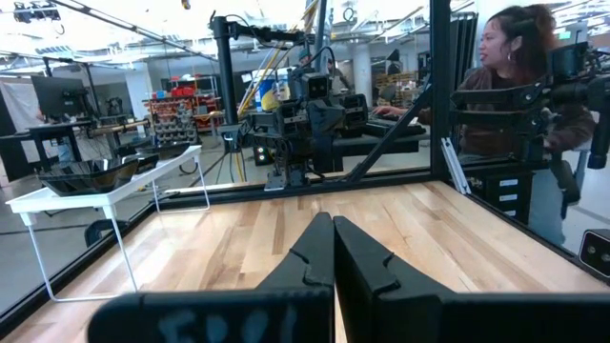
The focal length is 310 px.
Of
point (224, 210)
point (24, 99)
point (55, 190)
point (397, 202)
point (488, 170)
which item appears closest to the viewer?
point (55, 190)

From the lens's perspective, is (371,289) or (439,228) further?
(439,228)

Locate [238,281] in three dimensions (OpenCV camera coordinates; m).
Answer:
(-0.082, 0.128, 0.366)

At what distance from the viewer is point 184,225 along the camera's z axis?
1.779ft

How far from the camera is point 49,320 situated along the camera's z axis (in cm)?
35.4

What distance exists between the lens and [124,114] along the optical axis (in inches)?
160.26

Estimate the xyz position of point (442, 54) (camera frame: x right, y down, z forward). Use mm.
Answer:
(285, -252, 647)

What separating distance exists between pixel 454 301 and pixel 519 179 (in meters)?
0.840

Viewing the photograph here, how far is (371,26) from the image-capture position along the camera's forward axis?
370.4 centimetres

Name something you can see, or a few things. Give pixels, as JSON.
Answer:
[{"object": "person", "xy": [505, 76]}]

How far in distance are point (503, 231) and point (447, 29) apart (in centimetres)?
43.8

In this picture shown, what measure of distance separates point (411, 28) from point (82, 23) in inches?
158.61

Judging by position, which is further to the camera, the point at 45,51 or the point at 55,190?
the point at 45,51

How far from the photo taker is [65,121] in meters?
3.497

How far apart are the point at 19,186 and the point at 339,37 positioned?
4.207 m

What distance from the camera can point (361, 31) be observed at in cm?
371.4

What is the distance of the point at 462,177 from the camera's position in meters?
0.578

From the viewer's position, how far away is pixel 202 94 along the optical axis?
148.82 inches
